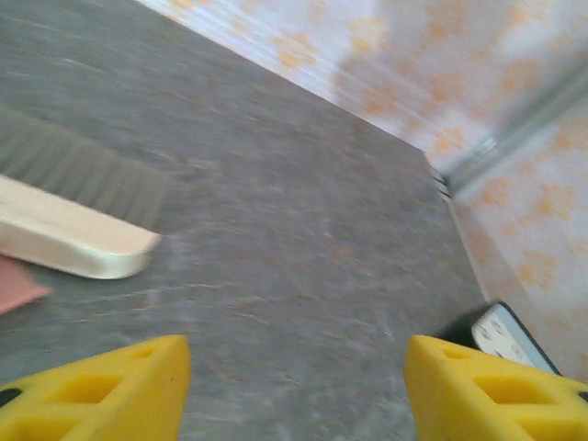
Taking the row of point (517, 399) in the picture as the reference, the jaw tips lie above it.
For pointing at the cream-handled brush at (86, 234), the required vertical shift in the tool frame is down.
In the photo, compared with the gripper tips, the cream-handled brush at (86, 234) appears higher.
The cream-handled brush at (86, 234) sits 6.0 inches from the gripper's fingertips.
